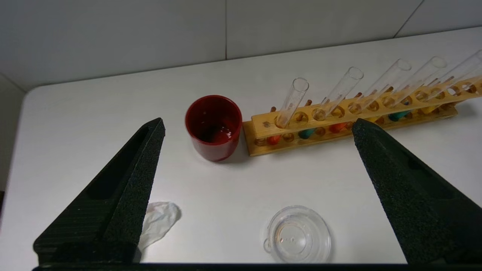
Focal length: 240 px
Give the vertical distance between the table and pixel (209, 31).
Measured up from the table, pixel (209, 31) is at 8.6 cm.
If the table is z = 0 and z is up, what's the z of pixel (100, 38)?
Relative to the table, the height of pixel (100, 38) is 10.0 cm.
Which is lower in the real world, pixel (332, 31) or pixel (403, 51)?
Of pixel (332, 31) and pixel (403, 51), pixel (403, 51) is lower.
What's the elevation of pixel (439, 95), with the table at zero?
Measured up from the table, pixel (439, 95) is at 7.4 cm.
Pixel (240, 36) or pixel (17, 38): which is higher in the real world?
Of pixel (240, 36) and pixel (17, 38), pixel (17, 38) is higher.
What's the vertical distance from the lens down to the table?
The camera is 40.6 cm above the table.
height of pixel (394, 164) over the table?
Pixel (394, 164) is 32.2 cm above the table.
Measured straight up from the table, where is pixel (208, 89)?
Measured up from the table, pixel (208, 89) is at 0.0 cm.
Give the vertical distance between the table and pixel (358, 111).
Pixel (358, 111) is 8.7 cm above the table.
